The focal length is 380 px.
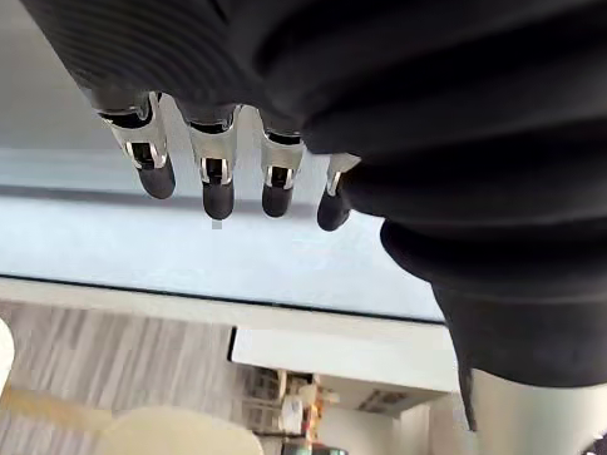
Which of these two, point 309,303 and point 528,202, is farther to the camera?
point 309,303

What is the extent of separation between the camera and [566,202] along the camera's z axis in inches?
2.37

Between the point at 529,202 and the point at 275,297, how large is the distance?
36.2 centimetres

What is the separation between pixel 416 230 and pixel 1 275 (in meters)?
0.547

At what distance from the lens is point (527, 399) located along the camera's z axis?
0.101 m

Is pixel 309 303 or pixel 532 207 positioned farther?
pixel 309 303

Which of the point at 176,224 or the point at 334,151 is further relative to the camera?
the point at 176,224

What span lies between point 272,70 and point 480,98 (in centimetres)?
3.3

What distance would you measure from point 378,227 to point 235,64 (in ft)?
1.273

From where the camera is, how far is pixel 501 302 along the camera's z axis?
8.3 centimetres

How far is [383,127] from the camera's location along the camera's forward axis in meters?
0.063

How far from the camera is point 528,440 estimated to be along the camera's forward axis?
0.108 meters

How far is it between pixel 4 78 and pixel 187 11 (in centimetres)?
33.4

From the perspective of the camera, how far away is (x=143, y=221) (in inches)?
18.63

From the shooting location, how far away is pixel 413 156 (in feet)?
0.223

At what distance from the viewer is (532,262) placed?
0.072 metres

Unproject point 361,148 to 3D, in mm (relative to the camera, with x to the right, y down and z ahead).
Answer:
(10, -14, 68)

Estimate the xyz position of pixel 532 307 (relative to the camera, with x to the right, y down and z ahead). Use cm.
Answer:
(5.1, 1.8, 8.3)

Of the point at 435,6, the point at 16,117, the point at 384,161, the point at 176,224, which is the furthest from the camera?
the point at 176,224

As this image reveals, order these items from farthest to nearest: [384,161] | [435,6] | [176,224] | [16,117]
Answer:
[176,224] → [16,117] → [384,161] → [435,6]

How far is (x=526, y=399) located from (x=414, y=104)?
0.297 ft

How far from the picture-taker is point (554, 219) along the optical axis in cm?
6.5

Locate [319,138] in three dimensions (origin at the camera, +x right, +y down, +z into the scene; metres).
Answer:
(0.003, -0.016, 0.070)
